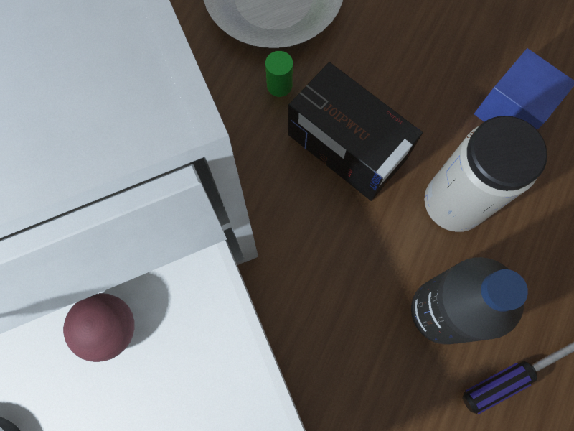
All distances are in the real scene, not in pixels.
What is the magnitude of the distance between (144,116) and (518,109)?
0.427 m

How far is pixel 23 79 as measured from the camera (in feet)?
0.906

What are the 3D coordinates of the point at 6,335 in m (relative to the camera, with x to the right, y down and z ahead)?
(-0.278, 0.119, 0.529)

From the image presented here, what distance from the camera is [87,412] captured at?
0.511m

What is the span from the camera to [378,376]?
0.537 meters

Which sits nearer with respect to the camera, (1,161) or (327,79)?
(1,161)

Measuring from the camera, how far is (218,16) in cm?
62.6

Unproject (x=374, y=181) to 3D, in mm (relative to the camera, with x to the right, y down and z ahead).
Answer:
(87, -34, 535)

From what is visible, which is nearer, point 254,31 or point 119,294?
point 119,294

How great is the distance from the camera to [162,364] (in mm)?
523

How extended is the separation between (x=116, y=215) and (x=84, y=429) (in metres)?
0.325

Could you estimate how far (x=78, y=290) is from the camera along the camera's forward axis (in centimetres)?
36.6

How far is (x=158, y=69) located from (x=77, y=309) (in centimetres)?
28.6

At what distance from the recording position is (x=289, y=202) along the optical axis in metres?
0.586

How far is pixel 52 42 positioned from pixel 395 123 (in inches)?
13.34

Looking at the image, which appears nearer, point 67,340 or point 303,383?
point 67,340

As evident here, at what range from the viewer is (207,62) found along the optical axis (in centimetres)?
63.2
